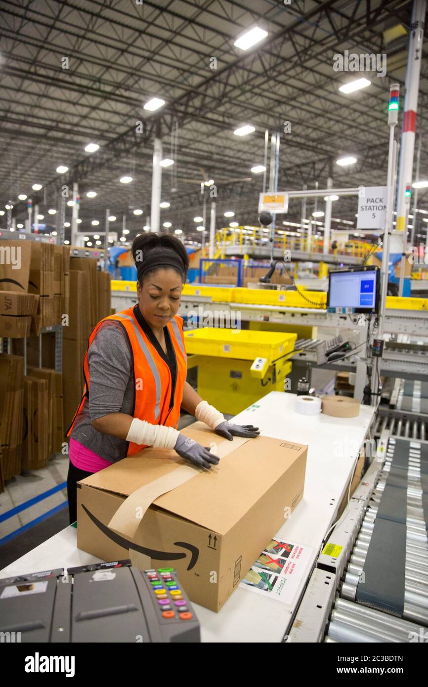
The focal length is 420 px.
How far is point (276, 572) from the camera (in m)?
1.187
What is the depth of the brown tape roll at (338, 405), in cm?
260.0
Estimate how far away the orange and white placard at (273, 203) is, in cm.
530.1
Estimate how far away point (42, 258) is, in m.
3.691
